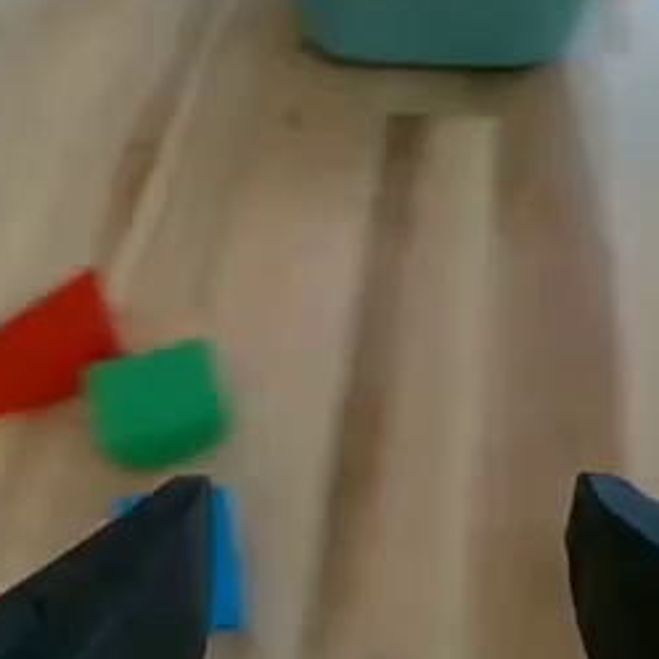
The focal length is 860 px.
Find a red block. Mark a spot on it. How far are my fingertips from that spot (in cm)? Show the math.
Where the fingertips would meet: pixel (402, 509), depth ≈ 10.9 cm
Red block: pixel (11, 374), depth ≈ 27.1 cm
Ahead = object depth − fingertip depth = 27.1 − 10.9 = 16.2 cm
Right of the fingertips ≈ -10.7 cm
Down from the fingertips ≈ -1.5 cm
Total distance = √(ahead² + right² + down²) = √(16.2² + (-10.7)² + (-1.5)²) = 19.5 cm
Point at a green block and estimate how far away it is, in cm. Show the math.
Position in the image: (157, 400)
Opposite edges: (96, 424), (217, 393)
Apparent span = √((217 − 96)² + (424 − 393)²) = 125 px
True span ≈ 3.6 cm
Depth = focal length × true span / apparent span = 860 × 3.6 / 125 = 24.8 cm
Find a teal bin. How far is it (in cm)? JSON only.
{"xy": [488, 11], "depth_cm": 33.7}
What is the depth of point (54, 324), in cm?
27.0
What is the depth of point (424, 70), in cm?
37.1
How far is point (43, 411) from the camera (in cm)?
27.6
